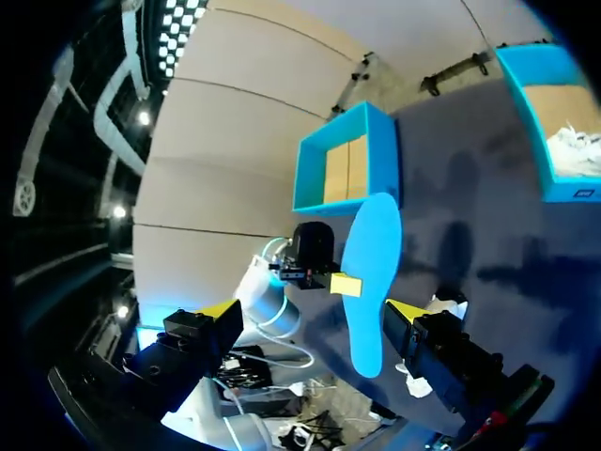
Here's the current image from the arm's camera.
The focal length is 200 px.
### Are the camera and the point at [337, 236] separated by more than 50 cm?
Yep

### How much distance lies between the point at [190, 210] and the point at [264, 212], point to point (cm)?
73.9 cm

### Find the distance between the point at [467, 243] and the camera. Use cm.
35.1 cm

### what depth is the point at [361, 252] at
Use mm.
240 mm

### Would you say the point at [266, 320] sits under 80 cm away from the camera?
Yep

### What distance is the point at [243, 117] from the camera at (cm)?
161.8 cm

